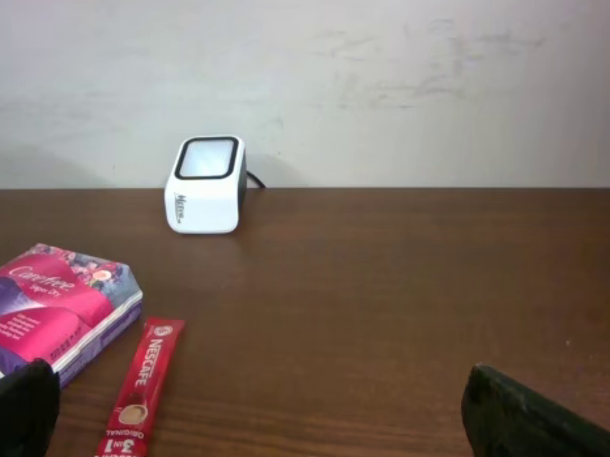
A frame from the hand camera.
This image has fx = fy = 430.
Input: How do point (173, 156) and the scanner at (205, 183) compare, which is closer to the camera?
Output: The scanner at (205, 183)
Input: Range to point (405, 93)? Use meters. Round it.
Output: Around 0.57 m
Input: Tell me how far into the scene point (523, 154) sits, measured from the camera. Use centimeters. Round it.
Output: Around 60 cm
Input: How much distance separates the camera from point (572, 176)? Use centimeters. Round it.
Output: Around 61 cm
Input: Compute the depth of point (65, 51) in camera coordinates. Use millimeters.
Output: Around 564 mm
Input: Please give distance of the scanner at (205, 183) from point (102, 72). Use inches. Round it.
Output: Around 10 in
